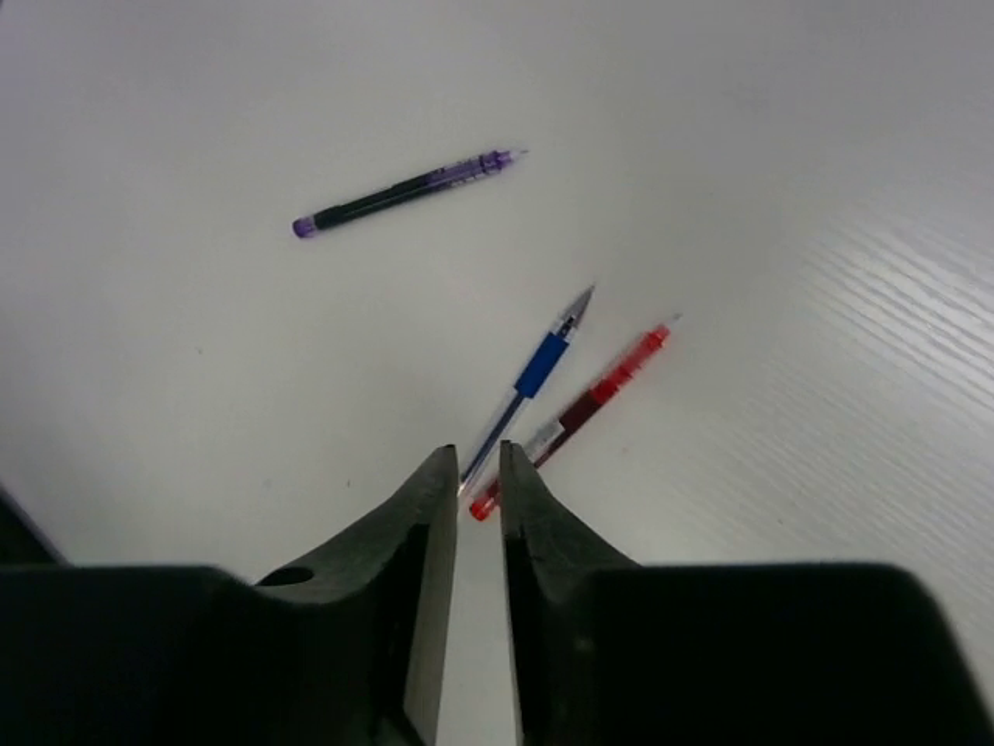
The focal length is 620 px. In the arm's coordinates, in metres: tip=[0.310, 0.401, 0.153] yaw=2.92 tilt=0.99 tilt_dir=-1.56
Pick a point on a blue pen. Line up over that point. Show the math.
Blue pen: at (556, 341)
Going straight down, the gripper lands at: (582, 442)
Gap right in the image ≈ -0.009 m
Gap up in the image ≈ 0.044 m
Image right, in the arm's axes = (cos(yaw), sin(yaw)) = (cos(2.92), sin(2.92)) = (-0.976, 0.220)
Image up, in the arm's axes = (-sin(yaw), cos(yaw)) = (-0.220, -0.976)
Move = gap right × image right + gap up × image up = -0.009 × (-0.976, 0.220) + 0.044 × (-0.220, -0.976) = (-0.001, -0.045) m
Target = tip + move = (0.310, 0.401) + (-0.001, -0.045) = (0.309, 0.356) m
Distance to move = √((-0.001)² + (-0.045)²) = 0.045 m
Lined up before the move (within 0.02 m)? 0.045 ≥ 0.02, so no
